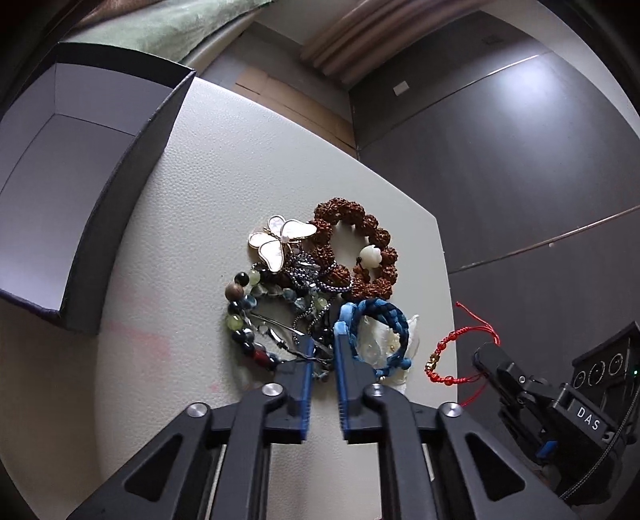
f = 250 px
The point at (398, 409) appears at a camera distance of 7 centimeters.
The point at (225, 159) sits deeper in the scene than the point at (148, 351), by 5 centimeters.
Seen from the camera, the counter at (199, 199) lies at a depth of 12 centimeters.
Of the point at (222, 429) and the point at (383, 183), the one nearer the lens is the point at (222, 429).
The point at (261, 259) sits 14 centimeters from the camera.
